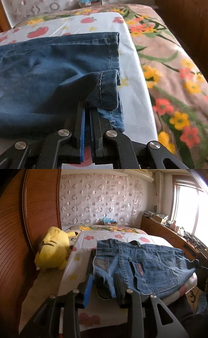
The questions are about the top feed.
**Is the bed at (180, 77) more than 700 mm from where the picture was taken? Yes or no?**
No

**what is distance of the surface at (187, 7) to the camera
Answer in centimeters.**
106.9 cm

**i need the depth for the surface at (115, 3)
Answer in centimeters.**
180.3 cm

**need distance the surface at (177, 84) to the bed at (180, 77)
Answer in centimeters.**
4.2 cm

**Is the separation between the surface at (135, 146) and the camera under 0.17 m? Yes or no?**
Yes

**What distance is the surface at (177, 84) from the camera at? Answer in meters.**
0.516 m

